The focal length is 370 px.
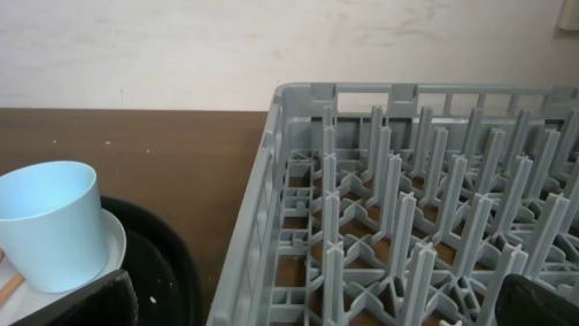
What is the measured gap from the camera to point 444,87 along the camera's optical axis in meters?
0.435

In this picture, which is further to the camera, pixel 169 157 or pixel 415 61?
pixel 415 61

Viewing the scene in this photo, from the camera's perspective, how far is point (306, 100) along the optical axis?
0.441 metres

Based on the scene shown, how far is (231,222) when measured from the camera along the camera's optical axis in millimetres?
390

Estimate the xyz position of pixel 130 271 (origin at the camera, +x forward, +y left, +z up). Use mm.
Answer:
(325, 135, -92)

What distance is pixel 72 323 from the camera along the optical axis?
75mm

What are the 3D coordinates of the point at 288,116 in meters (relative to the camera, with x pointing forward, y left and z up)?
(0.442, 0.000, 0.055)

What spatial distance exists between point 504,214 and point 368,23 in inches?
13.63

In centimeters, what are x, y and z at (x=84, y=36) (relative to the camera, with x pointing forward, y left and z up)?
(59.9, 32.3, 20.1)

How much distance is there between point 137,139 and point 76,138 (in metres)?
0.093

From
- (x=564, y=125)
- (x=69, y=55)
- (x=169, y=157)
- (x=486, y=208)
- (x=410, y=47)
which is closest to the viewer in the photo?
(x=486, y=208)

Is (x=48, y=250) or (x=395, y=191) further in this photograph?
(x=395, y=191)

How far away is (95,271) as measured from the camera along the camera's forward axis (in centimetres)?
31.0

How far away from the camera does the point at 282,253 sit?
331 millimetres

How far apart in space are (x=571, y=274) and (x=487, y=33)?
38.8 cm

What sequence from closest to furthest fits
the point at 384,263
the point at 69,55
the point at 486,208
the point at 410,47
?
1. the point at 486,208
2. the point at 384,263
3. the point at 410,47
4. the point at 69,55

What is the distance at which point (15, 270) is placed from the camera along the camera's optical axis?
33.0cm

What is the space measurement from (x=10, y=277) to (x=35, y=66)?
44.6cm

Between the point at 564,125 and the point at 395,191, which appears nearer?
the point at 395,191

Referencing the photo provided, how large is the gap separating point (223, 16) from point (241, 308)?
0.477 m

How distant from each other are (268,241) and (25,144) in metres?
0.468

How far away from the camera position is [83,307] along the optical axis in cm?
7.8

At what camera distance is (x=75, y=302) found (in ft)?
0.252
